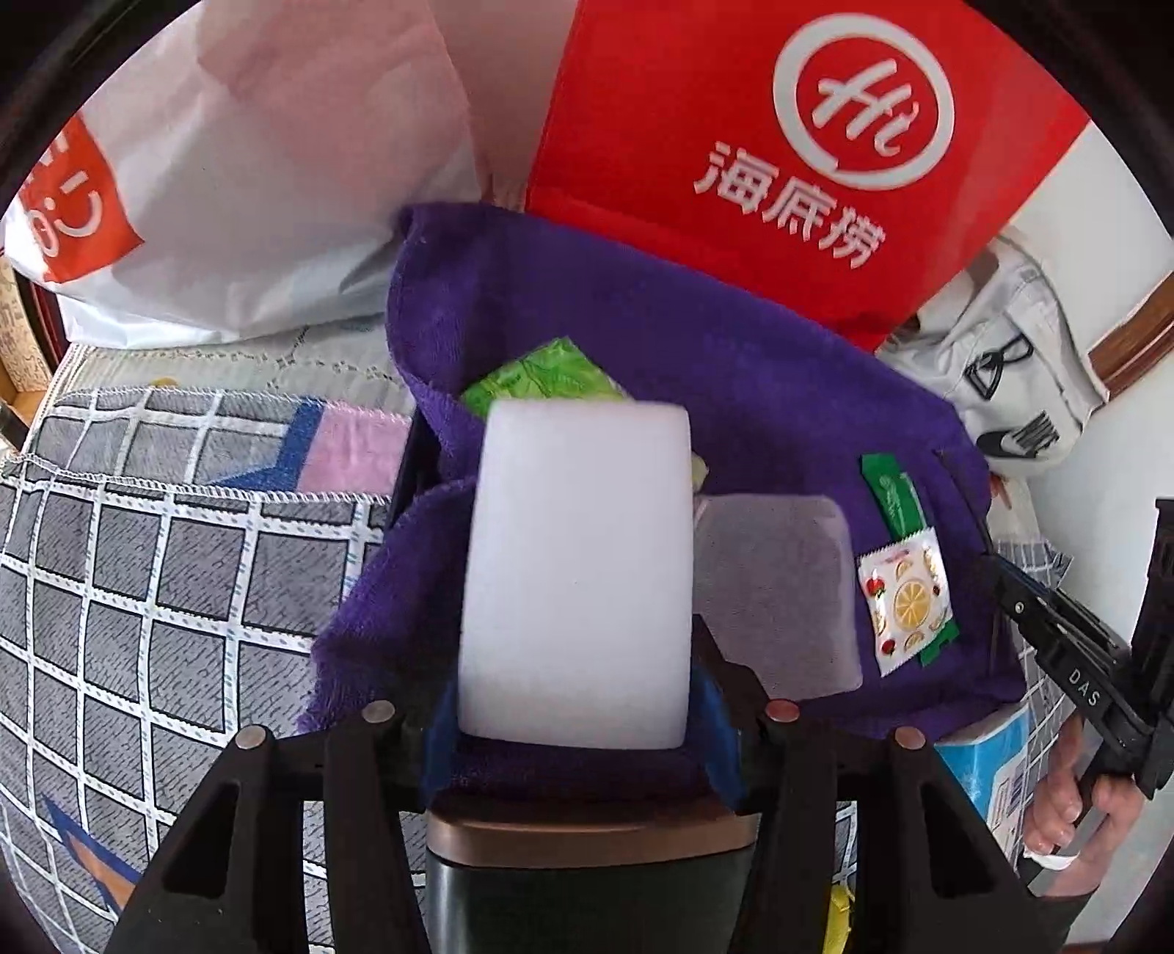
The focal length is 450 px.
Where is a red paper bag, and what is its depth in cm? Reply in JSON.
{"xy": [771, 147], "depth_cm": 12.4}
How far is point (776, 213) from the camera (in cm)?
15.4
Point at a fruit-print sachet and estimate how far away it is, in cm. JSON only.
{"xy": [906, 601], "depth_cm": 18.6}
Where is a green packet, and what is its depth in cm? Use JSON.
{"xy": [535, 378], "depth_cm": 14.8}
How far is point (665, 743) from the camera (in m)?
0.09
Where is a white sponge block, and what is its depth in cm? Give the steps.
Location: (579, 573)
Opposite edges: (466, 567), (692, 574)
Apparent size = √((692 − 466)² + (574 − 567)²) = 226 px
Physical size ≈ 5.0 cm
Distance from the camera = focal length × physical size / apparent size = 450 × 5.0 / 226 = 10.0 cm
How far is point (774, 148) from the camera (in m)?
0.12
